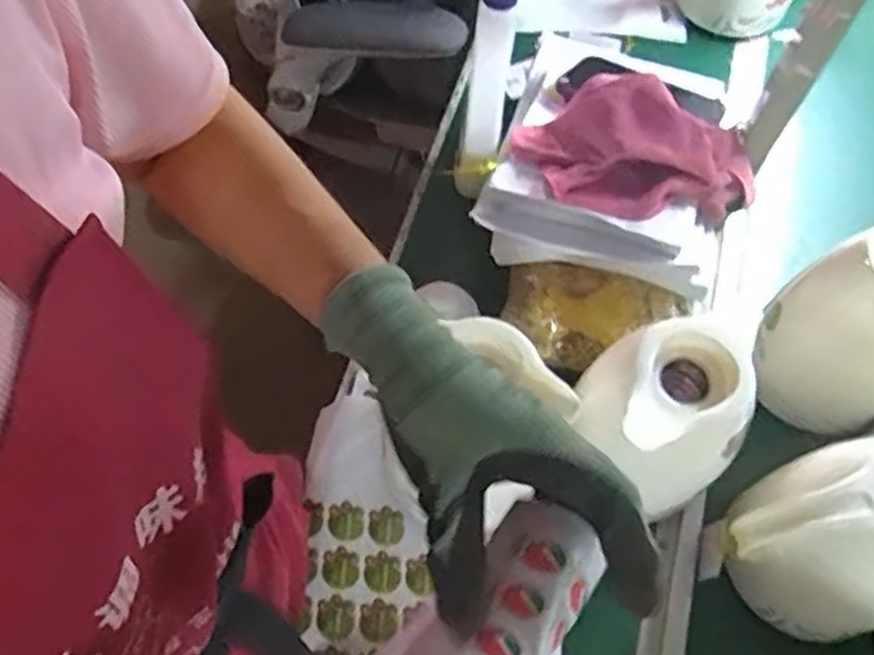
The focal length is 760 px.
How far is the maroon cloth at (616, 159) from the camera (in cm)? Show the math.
Endpoints: (508, 142), (748, 159)
True size ≈ 22.6 cm
Apparent size = √((748 - 508)² + (159 - 142)²) = 241 px
Depth = focal length · true size / apparent size = 760 · 22.6 / 241 = 71.3 cm
